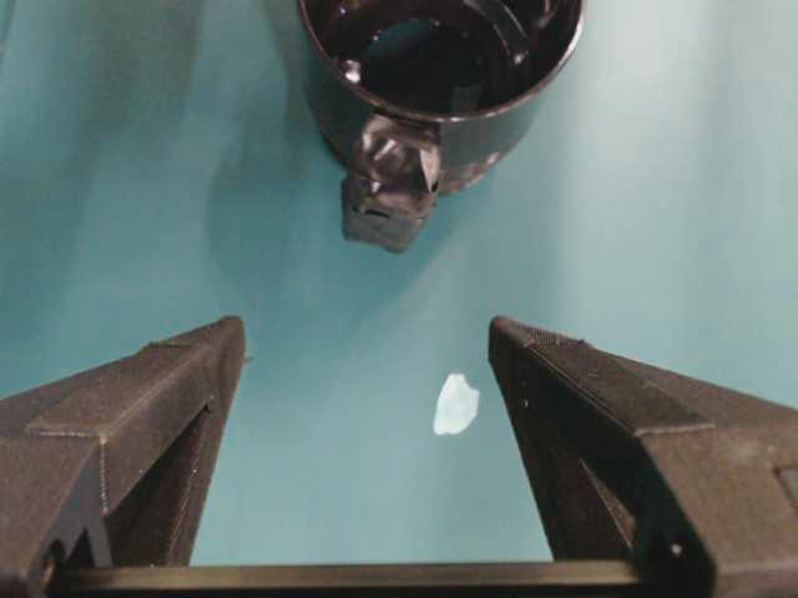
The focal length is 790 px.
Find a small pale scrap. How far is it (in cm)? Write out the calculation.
Location: (455, 404)
Edge pixels: (452, 435), (463, 374)
Size in pixels = sqrt((463 - 452)**2 + (435 - 374)**2) = 62 px
Real size ~ 1.9 cm
Depth = focal length * real size / size in pixels = 790 * 1.9 / 62 = 24.2 cm
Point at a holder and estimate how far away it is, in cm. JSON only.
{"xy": [511, 125], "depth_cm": 20.2}
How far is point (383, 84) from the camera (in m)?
0.25
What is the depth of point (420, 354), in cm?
24.0
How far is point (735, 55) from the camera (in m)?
0.27
